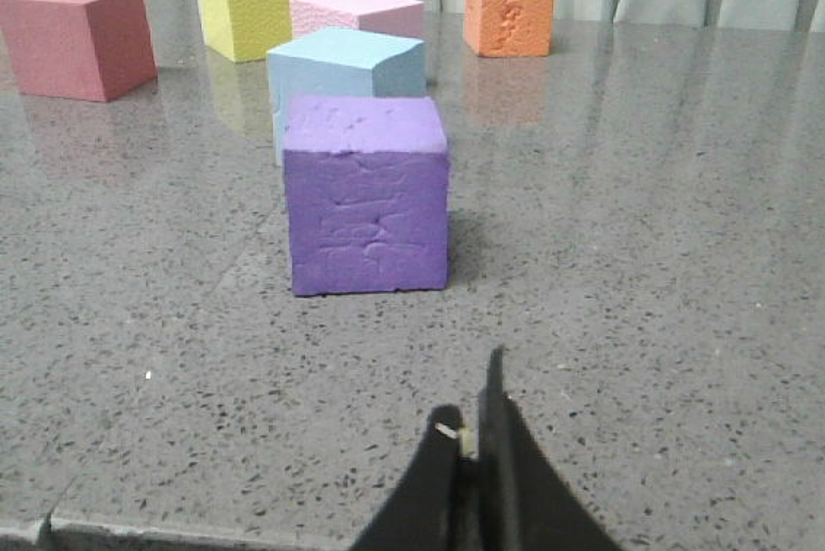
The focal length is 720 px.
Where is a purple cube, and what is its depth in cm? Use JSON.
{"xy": [365, 160], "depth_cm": 25.0}
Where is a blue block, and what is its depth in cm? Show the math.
Location: (336, 62)
Edge pixels: (271, 107), (418, 39)
Apparent span = sqrt((418 - 271)^2 + (107 - 39)^2) = 162 px
True span ≈ 8.3 cm
Depth = focal length * true span / apparent span = 720 * 8.3 / 162 = 36.9 cm
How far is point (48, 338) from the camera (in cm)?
24.6
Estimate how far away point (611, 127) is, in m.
0.45
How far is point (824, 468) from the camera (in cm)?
20.7
